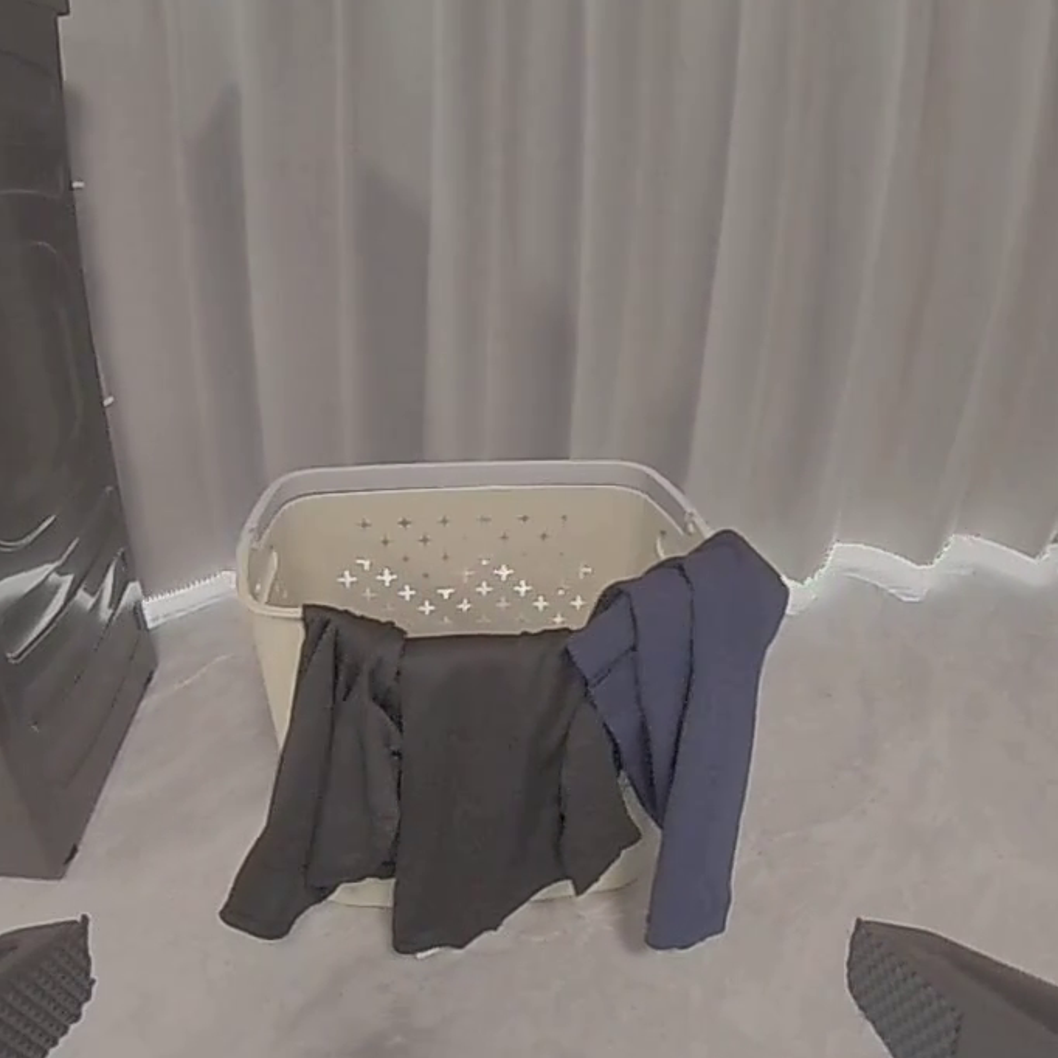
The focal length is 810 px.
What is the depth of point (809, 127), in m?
0.967
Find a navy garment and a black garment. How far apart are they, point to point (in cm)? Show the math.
Navy garment: pixel (669, 655), depth ≈ 56.6 cm
Black garment: pixel (441, 764), depth ≈ 58.4 cm
Gap in the image plane ≈ 18.3 cm
Depth gap = 58.4 - 56.6 = 1.8 cm
Straight-line distance = sqrt(gap in the image plane^2 + depth gap^2) = sqrt(18.3^2 + 1.8^2) = 18.4 cm
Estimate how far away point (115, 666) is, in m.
0.931
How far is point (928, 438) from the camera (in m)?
1.179
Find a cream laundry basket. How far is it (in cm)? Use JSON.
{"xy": [432, 548], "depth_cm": 83.2}
